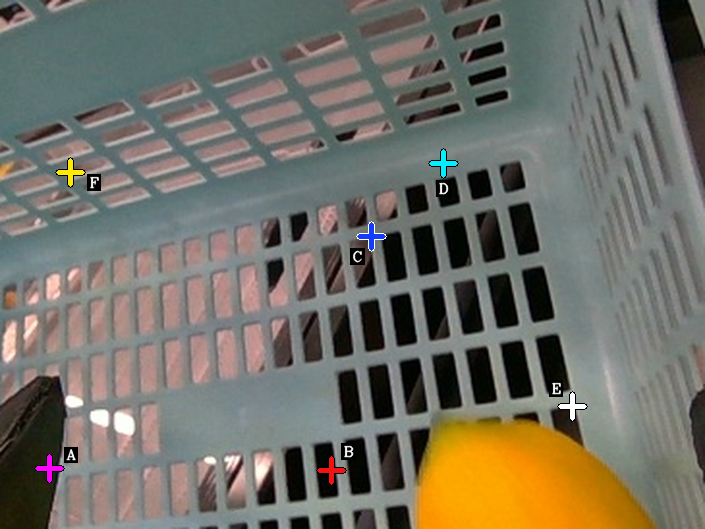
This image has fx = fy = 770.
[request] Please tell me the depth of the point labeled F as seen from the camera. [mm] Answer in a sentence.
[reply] The distance between the lens and the point labeled F is 326 mm.
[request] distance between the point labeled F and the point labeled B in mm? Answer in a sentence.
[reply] The point labeled F and the point labeled B are 172 mm apart.
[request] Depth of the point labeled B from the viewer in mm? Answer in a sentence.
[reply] By my estimate, the point labeled B is 337 mm from the camera.
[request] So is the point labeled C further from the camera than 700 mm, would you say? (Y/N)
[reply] N.
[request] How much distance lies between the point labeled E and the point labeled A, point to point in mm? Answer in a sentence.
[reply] Between the point labeled E and the point labeled A, the distance is 235 mm.
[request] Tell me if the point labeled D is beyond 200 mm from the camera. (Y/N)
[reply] Y.
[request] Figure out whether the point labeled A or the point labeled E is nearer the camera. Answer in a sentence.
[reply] In the depth comparison of the point labeled E and the point labeled A, the closer one is the point labeled A.
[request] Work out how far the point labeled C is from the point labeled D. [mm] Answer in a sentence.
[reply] The point labeled D lies at a distance from the point labeled C of about 43 mm.
